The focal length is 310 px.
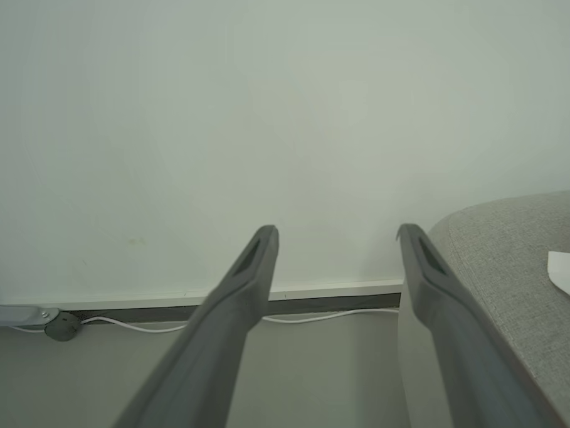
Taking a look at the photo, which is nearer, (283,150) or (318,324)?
(283,150)

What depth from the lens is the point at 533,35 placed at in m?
0.318

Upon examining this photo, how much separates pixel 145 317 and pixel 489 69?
2.328ft

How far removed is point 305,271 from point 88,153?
379 millimetres

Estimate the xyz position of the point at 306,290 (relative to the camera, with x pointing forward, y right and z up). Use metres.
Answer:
(0.566, 0.040, -0.139)

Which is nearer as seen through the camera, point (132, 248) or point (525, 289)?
point (525, 289)

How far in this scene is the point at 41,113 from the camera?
0.452 meters

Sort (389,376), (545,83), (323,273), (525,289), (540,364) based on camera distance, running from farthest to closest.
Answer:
(323,273) > (389,376) > (545,83) > (525,289) > (540,364)

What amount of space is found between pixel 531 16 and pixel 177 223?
0.562m

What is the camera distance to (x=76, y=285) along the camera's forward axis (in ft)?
2.067

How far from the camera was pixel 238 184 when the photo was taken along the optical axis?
0.480 m

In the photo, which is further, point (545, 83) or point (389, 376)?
point (389, 376)

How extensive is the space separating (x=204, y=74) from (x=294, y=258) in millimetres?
315

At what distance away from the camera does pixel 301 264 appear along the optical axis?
551mm

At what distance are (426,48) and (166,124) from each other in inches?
13.76

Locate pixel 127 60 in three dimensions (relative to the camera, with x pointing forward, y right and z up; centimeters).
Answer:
(40.2, -19.3, 18.9)

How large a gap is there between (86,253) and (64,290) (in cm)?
12.3

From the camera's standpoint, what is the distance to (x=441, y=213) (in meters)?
0.465

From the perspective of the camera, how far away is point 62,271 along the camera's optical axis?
61.4cm

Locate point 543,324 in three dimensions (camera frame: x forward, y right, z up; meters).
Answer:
(0.167, 0.157, -0.068)

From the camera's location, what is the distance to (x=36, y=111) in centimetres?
45.1

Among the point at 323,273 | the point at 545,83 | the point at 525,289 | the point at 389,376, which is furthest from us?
the point at 323,273

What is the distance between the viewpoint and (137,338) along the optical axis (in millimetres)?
618
